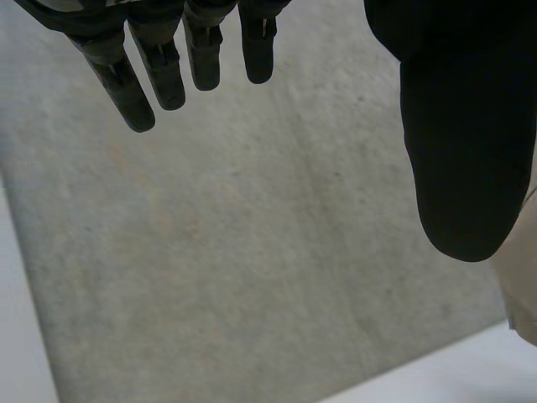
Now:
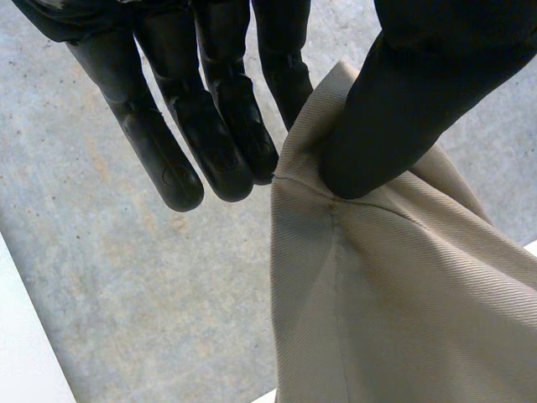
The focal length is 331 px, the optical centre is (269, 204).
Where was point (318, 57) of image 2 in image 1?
[356, 72]
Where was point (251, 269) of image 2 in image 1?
[263, 285]
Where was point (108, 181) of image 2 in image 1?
[126, 175]
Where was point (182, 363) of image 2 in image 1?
[178, 379]
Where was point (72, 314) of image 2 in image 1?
[70, 310]
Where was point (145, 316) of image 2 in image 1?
[145, 321]
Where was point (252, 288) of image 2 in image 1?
[262, 305]
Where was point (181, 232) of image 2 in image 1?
[194, 236]
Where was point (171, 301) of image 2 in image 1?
[175, 309]
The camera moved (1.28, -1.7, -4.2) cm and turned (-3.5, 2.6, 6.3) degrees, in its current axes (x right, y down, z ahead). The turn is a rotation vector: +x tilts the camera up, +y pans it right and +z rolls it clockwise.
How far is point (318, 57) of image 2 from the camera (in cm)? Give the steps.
Match in image 1: (356, 72)
Lens distortion: small
Without the rotation = (356, 72) rotated by (3.5, -2.6, -6.3) degrees = (326, 41)
Parallax in y = 41 - 57 = -16 px
Pixels from centre = 41 - 204 = -163 px
Depth = (focal length * move down - pixels from centre * move ahead) / parallax = (331 * (-1.7) - (-163) * (-4.2)) / (-16) = (-562.7 - 684.6) / (-16) = -1247.3 / (-16) = 78.0 cm
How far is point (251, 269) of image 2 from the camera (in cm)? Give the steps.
Match in image 1: (263, 285)
Lens distortion: small
Without the rotation = (263, 285) rotated by (3.5, -2.6, -6.3) degrees = (256, 265)
Parallax in x = 256 - 251 = 5 px, too small to triangulate
Depth: about 71.9 cm
